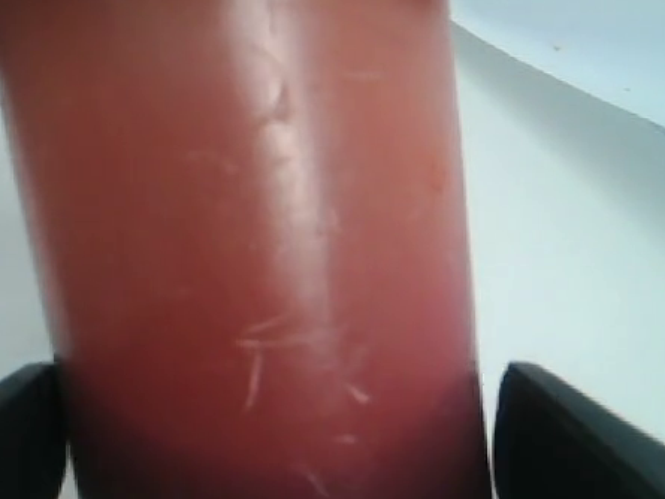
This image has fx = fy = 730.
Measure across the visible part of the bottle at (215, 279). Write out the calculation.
Actual span ≈ 6.0 cm
Opposite edges: (45, 295), (468, 256)
Span in the image = √((468 - 45)² + (295 - 256)²) = 425 px
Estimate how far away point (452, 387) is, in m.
0.101
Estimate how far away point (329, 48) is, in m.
0.086
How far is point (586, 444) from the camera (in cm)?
9.1
